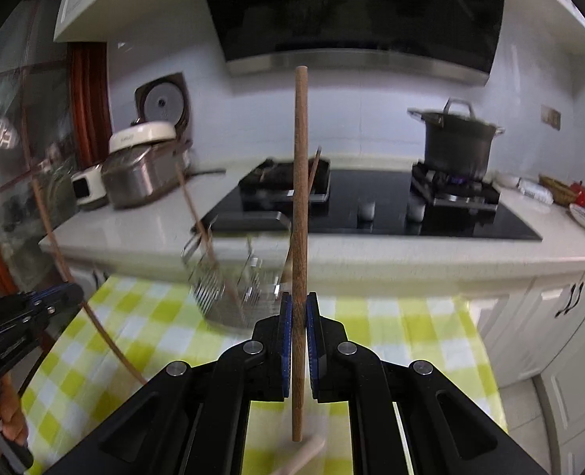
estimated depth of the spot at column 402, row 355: 300 mm
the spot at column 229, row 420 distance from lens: 47 mm
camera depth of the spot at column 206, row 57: 712 mm
